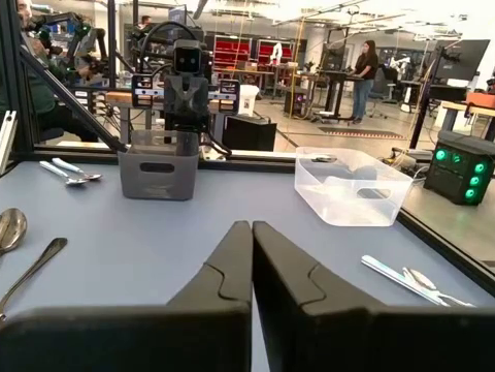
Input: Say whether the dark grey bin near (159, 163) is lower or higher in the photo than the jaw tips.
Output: higher
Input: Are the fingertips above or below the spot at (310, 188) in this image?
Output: below
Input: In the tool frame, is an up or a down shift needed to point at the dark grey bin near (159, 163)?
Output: down
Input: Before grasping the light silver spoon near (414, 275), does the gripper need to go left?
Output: no
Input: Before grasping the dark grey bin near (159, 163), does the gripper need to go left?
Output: yes
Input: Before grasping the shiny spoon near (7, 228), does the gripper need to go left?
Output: yes
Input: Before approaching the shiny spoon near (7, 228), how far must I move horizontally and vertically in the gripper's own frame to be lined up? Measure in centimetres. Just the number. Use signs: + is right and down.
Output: -27.0, 14.3
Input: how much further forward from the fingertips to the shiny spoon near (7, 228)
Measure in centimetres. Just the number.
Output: 27.6
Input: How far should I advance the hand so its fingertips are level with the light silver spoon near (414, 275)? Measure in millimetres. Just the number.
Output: 259
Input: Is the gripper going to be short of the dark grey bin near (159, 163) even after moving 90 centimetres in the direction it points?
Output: no
